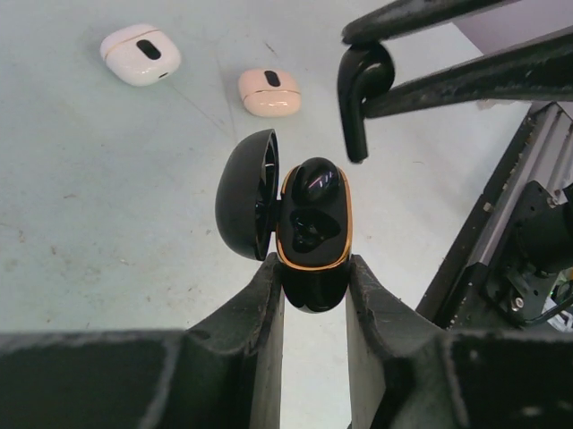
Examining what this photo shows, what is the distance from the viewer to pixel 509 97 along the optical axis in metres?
0.079

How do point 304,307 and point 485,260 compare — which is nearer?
point 304,307

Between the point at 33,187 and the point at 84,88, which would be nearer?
the point at 33,187

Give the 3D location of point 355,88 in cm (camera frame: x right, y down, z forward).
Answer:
(1.8, -3.2, 9.6)

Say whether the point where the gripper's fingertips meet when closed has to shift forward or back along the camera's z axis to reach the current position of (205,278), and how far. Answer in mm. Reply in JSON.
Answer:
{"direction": "forward", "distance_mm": 124}

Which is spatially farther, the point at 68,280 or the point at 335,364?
the point at 335,364

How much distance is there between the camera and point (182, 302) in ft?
0.857

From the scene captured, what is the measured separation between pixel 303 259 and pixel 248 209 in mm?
21

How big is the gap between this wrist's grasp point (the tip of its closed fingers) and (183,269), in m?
0.148

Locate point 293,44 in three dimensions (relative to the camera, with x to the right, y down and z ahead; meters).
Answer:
(0.008, -0.178, 0.402)

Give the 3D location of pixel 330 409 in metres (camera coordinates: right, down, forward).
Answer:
(0.031, 0.136, 0.265)

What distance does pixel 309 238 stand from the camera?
11.3 centimetres

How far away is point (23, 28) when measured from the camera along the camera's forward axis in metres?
0.301

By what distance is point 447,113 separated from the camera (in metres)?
0.455

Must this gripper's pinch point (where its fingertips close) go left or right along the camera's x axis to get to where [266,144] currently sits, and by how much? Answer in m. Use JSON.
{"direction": "left", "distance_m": 0.019}

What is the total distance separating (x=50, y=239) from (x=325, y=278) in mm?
209

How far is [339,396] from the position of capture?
271mm

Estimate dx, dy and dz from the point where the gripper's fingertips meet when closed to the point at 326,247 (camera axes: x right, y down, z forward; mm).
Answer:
(-1, -9, -38)

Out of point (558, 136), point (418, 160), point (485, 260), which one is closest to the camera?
point (485, 260)

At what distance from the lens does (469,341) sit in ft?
0.111

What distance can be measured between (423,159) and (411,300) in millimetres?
162

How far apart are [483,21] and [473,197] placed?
33.6 centimetres

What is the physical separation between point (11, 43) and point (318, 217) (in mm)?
296

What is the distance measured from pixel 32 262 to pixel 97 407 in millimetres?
249

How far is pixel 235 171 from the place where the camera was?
0.114m

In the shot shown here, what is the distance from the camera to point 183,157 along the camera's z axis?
30.4 centimetres

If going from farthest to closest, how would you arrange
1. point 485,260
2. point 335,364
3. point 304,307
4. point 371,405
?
point 485,260 > point 335,364 > point 304,307 > point 371,405
